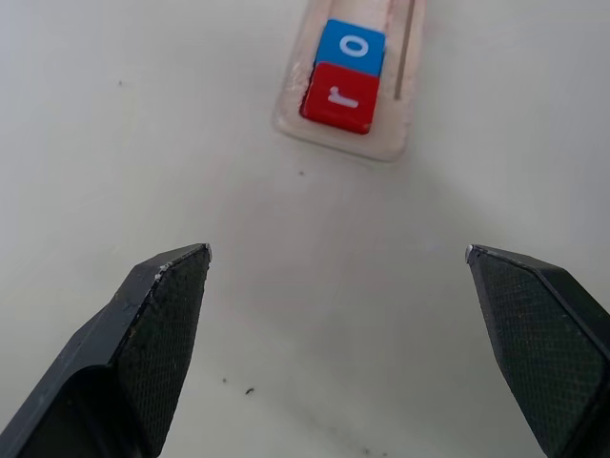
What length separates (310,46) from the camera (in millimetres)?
188

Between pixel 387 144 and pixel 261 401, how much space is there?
12.1cm

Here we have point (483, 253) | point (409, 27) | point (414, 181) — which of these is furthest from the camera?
point (409, 27)

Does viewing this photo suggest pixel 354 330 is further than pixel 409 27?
No

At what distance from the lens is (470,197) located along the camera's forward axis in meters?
0.170

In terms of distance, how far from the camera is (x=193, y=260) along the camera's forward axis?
90mm

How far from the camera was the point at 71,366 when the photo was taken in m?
0.055

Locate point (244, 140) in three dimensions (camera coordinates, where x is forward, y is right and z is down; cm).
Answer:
(16.3, -2.7, -3.9)

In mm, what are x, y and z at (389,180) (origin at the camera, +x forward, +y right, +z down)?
(167, 37, -22)

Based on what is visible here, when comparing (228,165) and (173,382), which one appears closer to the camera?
(173,382)

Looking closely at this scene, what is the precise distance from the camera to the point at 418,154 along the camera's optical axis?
175 millimetres

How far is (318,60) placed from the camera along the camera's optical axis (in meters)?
0.176

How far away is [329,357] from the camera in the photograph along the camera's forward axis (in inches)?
5.36

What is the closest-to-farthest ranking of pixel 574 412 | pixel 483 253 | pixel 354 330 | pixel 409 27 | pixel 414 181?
pixel 574 412 < pixel 483 253 < pixel 354 330 < pixel 414 181 < pixel 409 27

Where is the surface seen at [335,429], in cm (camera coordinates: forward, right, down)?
(12.9, 1.0, 6.9)

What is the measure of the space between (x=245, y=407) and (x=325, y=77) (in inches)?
5.56

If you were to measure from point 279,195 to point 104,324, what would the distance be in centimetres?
10.2

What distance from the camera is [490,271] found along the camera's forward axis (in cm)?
9.1

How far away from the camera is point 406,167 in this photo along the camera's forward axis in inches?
6.74

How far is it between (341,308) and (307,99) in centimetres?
9.4

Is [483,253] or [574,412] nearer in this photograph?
[574,412]

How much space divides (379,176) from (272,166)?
48 millimetres

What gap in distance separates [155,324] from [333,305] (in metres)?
0.085
